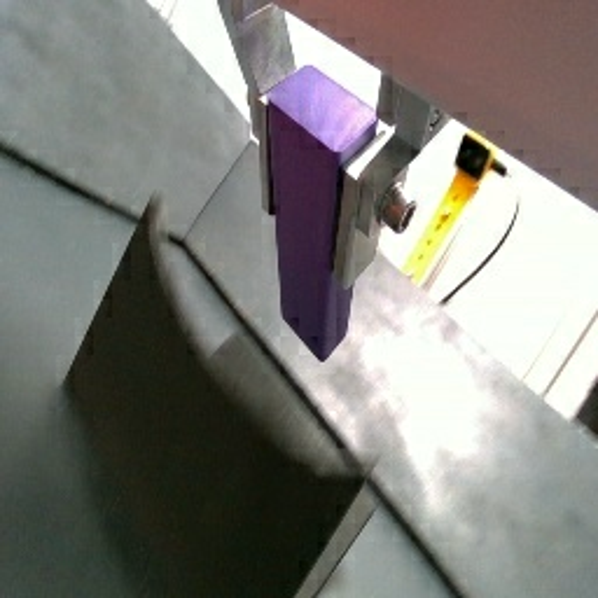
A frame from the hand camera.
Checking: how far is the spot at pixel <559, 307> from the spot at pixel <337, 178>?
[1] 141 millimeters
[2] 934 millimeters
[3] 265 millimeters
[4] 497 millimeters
4

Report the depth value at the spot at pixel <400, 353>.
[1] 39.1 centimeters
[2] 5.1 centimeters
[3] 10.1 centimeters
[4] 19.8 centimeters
1

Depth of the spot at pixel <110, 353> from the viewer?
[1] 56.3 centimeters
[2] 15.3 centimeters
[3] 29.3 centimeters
2

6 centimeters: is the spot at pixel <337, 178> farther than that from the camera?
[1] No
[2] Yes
2

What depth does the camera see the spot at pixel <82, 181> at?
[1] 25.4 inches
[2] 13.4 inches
2

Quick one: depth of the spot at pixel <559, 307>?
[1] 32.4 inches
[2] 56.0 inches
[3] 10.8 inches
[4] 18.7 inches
4

